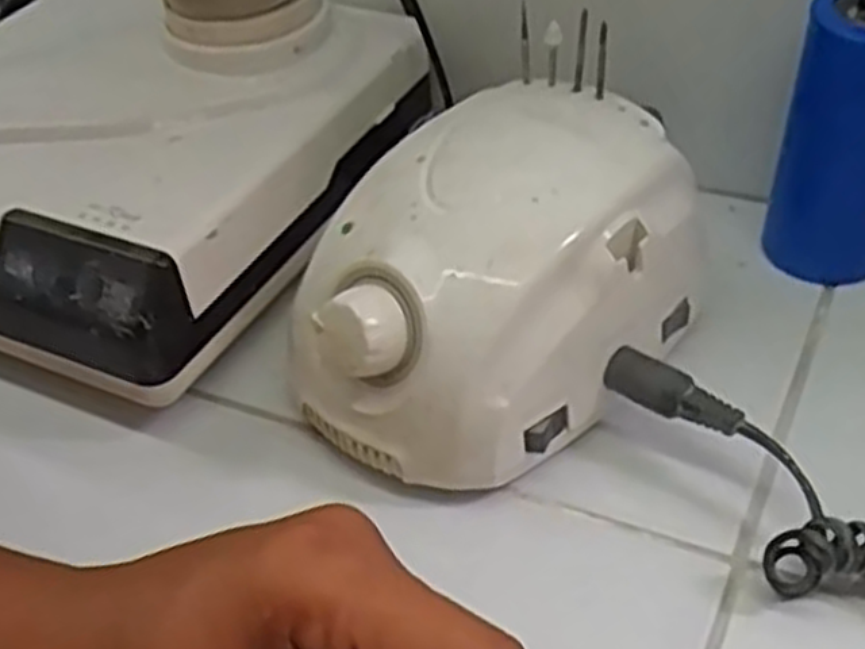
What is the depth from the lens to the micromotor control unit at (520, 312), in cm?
35.0
